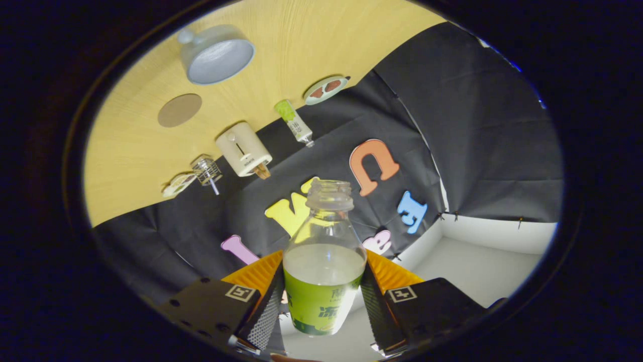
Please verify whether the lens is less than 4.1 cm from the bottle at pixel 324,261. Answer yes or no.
No.
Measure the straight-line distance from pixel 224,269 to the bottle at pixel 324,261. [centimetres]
Approx. 106.9 cm.
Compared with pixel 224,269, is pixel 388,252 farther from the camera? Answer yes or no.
Yes.
